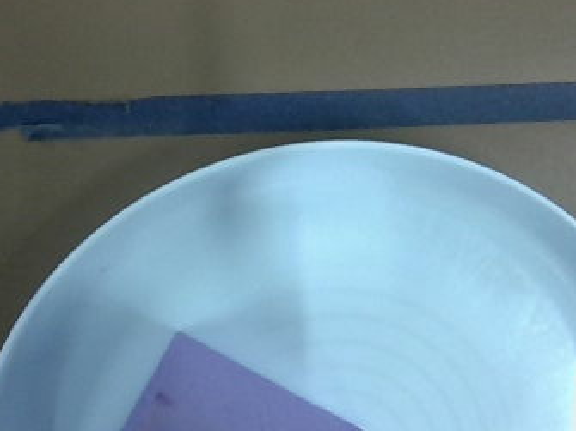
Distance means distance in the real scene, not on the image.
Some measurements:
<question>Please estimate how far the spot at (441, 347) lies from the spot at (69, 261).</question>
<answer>10.5 centimeters</answer>
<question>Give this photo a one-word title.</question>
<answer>Plate</answer>
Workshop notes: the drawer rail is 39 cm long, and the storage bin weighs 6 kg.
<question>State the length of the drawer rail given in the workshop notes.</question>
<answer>The drawer rail is 39 cm long.</answer>
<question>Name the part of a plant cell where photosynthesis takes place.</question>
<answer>The chloroplast</answer>
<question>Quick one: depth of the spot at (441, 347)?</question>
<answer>22.6 centimeters</answer>
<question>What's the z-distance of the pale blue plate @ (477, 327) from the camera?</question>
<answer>22.5 centimeters</answer>
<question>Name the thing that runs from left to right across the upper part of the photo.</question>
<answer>A strip of dark blue tape</answer>
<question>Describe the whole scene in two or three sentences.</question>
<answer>A pale, round plate or shallow dish fills most of the lower part of the photo, with a purple, straight-edged object resting in it at the bottom. Behind it is a brownish surface with a strip of dark blue tape running across it.</answer>
